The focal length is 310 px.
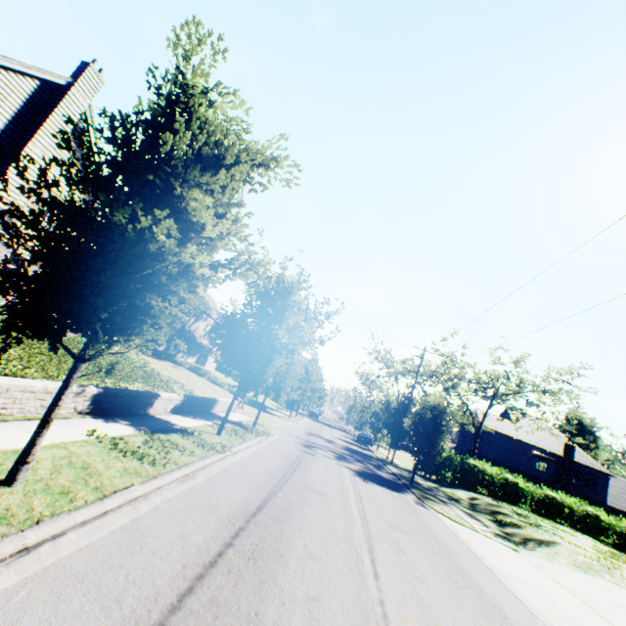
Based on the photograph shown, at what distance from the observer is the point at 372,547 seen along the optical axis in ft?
24.8

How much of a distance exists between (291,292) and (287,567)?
9.89 meters

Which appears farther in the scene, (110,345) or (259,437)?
(259,437)

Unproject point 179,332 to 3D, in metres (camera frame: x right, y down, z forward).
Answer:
(-15.82, 2.26, 37.09)

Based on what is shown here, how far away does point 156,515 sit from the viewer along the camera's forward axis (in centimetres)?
521

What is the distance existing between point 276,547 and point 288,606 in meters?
1.54

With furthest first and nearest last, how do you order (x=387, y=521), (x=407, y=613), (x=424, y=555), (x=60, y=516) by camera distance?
(x=387, y=521) → (x=424, y=555) → (x=407, y=613) → (x=60, y=516)

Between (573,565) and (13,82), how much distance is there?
107 feet

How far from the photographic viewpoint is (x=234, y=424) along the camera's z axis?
54.0 feet

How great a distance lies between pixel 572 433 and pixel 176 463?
306ft

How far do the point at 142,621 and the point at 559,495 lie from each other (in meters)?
39.7

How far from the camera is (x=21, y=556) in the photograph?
134 inches

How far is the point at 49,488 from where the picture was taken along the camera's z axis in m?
4.58

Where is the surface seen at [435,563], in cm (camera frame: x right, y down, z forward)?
(319, 652, 813)

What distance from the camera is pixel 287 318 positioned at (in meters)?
13.5

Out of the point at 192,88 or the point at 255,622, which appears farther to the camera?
the point at 192,88

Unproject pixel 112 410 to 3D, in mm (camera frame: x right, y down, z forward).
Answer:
(-6101, 2968, 9547)

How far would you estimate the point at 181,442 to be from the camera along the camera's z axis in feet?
31.0

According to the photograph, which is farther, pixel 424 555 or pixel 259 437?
pixel 259 437

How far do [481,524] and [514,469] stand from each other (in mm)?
29665

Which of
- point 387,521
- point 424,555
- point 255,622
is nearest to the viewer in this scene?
point 255,622

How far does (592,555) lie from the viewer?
52.3ft

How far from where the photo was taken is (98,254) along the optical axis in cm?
414
